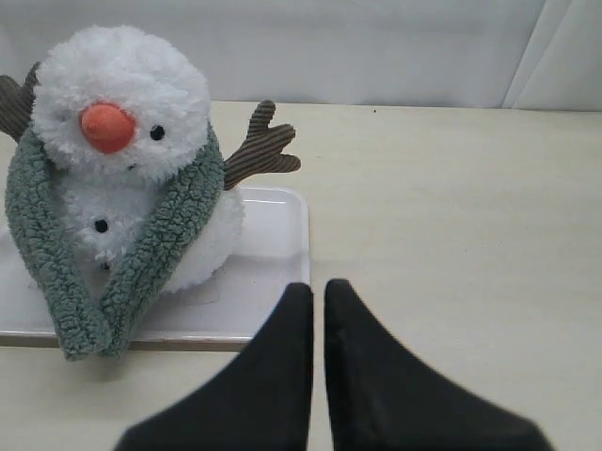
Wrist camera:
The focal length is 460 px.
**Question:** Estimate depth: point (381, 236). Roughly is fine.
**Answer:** Its depth is about 44 cm.

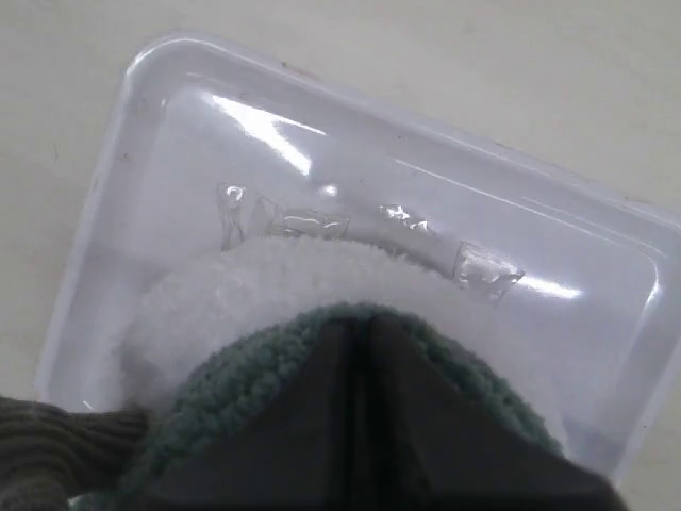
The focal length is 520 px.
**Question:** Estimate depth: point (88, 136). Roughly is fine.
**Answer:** Its depth is about 23 cm.

